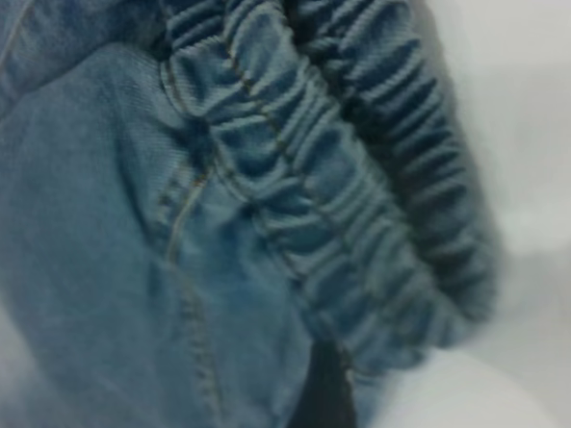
Judging by eye, point (434, 85) is 13.3 cm from the camera.
The camera sees point (373, 56) at a depth of 13.8 cm.
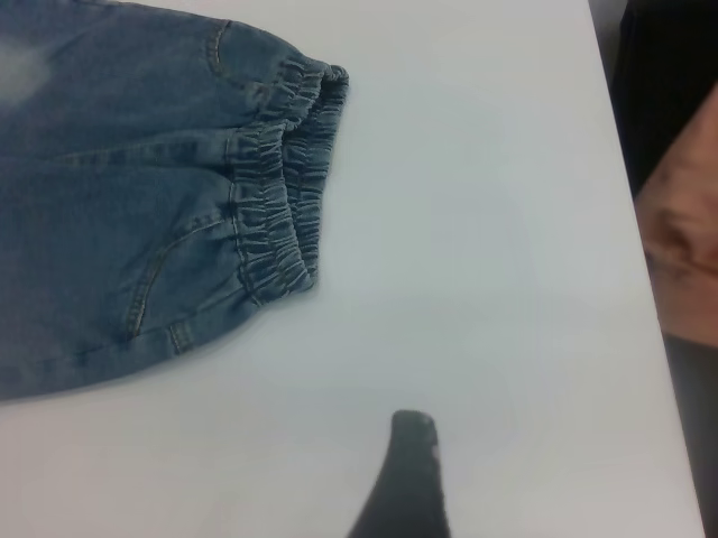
Judging by eye, point (470, 377) is 42.6 cm from the camera.
The camera sees point (147, 253) at a depth of 47.5 cm.
